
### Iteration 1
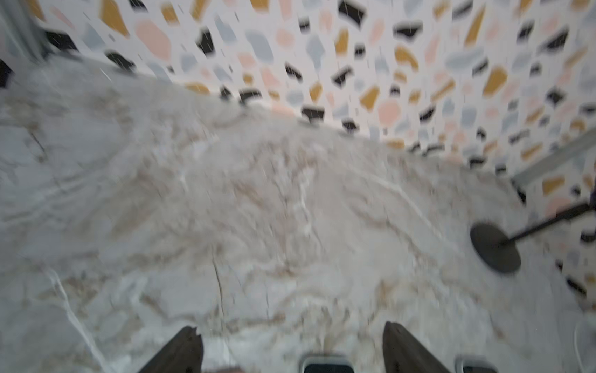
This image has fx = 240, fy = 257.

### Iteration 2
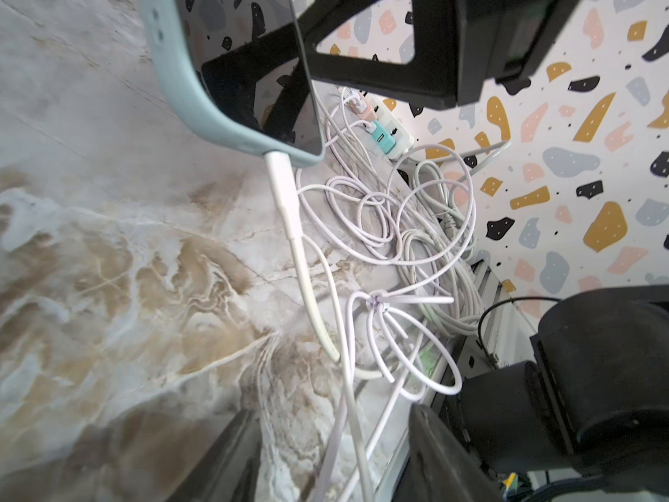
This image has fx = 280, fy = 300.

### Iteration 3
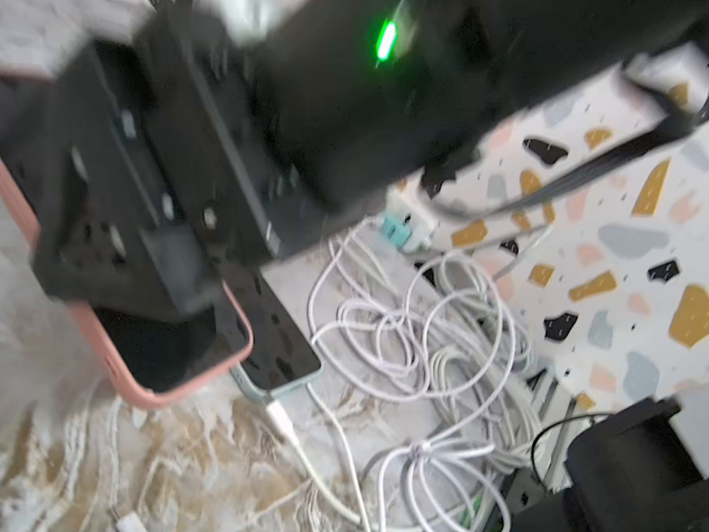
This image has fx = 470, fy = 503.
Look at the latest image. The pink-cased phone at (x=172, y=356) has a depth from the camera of 7 inches.
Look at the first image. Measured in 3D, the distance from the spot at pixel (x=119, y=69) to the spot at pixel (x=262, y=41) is 11 inches.
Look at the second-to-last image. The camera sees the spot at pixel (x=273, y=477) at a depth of 5 inches.
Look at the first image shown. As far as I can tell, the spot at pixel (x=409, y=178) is 22 inches from the camera.
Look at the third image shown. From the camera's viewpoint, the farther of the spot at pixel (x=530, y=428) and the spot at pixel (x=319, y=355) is the spot at pixel (x=530, y=428).
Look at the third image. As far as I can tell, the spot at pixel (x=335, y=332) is 16 inches from the camera.
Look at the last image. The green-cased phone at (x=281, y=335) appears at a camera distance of 14 inches.
